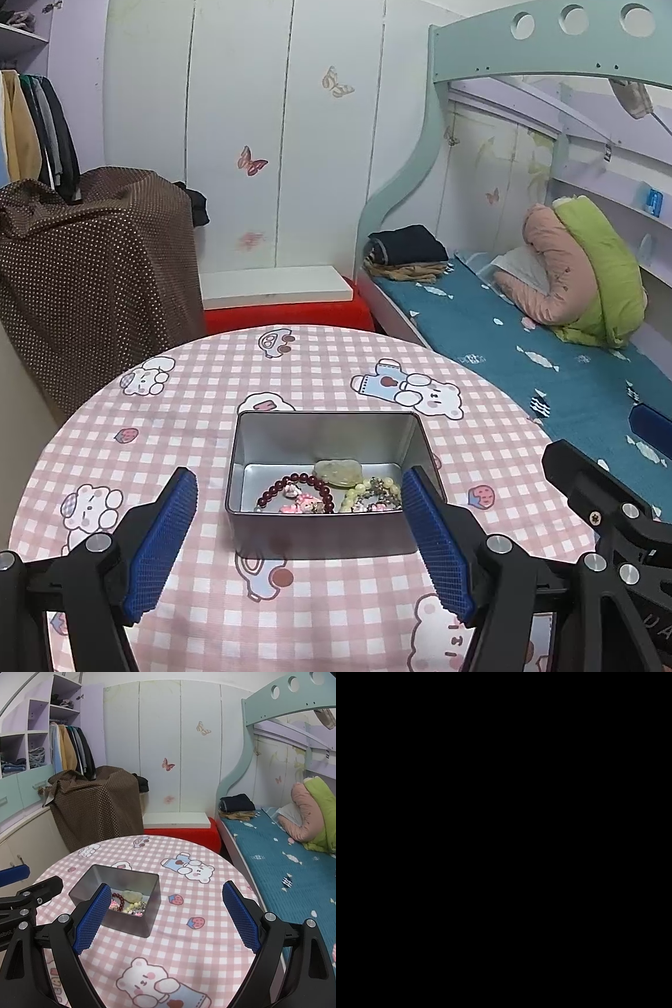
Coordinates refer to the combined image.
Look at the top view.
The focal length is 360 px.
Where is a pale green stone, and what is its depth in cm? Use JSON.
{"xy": [339, 474], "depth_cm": 30.4}
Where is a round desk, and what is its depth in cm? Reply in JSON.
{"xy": [359, 660], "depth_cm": 18.5}
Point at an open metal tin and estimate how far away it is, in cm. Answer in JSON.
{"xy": [330, 544], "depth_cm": 23.0}
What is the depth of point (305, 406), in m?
0.389
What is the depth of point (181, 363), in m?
0.442
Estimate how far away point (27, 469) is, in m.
0.794
